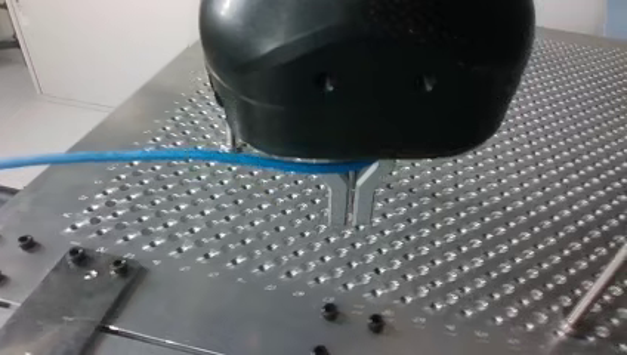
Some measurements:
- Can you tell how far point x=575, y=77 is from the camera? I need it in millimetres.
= 614
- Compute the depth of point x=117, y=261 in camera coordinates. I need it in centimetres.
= 29.8
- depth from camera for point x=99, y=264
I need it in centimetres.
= 29.8
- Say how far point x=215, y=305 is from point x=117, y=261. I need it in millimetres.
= 73
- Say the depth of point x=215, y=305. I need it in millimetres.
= 286
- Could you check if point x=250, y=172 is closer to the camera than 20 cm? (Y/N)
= N
